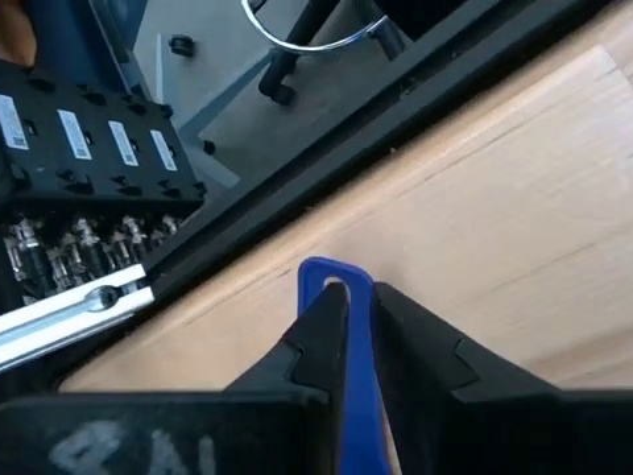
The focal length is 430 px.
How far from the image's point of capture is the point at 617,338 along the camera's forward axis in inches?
4.52

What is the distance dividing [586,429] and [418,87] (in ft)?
0.387

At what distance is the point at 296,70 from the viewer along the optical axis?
1.040m

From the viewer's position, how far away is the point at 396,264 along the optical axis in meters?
0.145

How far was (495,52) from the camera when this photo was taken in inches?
4.82

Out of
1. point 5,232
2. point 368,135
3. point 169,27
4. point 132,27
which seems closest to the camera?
point 368,135

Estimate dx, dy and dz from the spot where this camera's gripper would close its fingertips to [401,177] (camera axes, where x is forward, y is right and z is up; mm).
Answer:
(33, 17, 38)

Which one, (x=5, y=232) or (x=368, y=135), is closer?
(x=368, y=135)

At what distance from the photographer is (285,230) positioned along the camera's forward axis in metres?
0.169

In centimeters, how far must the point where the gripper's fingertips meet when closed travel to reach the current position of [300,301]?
5.3

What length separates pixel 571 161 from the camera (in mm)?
118

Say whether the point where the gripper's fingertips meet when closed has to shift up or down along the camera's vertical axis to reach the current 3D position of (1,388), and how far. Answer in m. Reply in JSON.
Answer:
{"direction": "down", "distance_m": 0.061}

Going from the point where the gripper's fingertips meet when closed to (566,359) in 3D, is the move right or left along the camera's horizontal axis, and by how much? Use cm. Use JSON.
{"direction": "right", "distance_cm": 6.0}

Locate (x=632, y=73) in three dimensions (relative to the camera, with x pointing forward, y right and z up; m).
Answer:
(0.110, 0.082, 0.043)

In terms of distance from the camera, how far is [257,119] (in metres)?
1.100

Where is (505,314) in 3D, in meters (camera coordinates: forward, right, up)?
(0.129, 0.057, -0.023)

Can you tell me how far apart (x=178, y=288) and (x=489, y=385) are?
0.163m

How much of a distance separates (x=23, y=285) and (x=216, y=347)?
6.96 inches

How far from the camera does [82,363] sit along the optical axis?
0.797 feet

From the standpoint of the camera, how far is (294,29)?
972mm

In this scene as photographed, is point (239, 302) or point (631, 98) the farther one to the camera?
point (239, 302)

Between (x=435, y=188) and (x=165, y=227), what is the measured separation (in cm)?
31.9

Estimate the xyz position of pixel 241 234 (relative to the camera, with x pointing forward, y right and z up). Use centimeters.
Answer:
(17.2, -3.0, 0.1)

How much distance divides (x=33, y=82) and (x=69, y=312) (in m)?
0.222

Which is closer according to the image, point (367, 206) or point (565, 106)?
point (565, 106)

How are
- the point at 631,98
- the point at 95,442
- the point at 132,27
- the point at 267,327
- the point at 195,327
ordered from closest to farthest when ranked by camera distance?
the point at 95,442 → the point at 631,98 → the point at 267,327 → the point at 195,327 → the point at 132,27

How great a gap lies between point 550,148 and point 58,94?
35.9 cm
